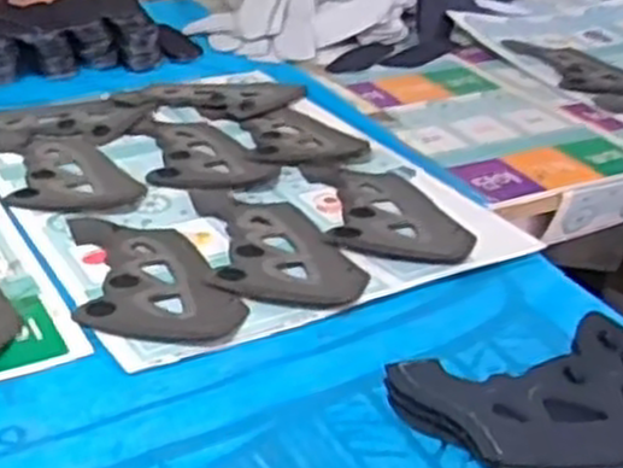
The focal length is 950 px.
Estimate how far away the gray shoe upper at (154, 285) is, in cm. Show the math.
Opposite edges: (68, 220), (243, 321)
Physical size ≈ 16.1 cm
Size in pixels = √((243 - 68)² + (321 - 220)²) = 202 px
Distance from the camera = focal length × physical size / size in pixels = 950 × 16.1 / 202 = 75.7 cm
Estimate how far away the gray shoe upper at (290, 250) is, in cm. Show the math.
Opposite edges: (190, 194), (367, 285)
Physical size ≈ 16.8 cm
Size in pixels = √((367 - 190)² + (285 - 194)²) = 199 px
Distance from the camera = focal length × physical size / size in pixels = 950 × 16.8 / 199 = 80.2 cm
